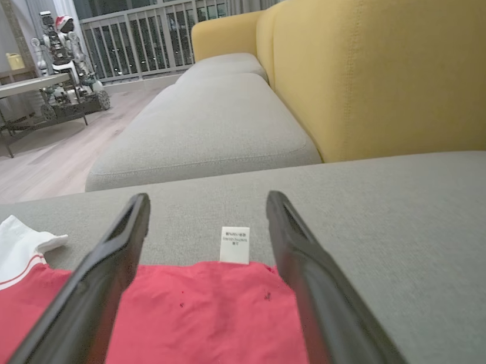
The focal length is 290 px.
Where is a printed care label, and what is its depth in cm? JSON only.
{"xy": [235, 235], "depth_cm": 25.8}
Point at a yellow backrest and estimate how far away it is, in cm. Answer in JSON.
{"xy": [394, 37], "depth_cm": 47.9}
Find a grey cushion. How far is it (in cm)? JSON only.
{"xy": [219, 128], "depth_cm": 72.9}
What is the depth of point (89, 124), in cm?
262.5
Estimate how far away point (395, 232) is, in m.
0.28
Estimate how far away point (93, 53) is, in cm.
409.1
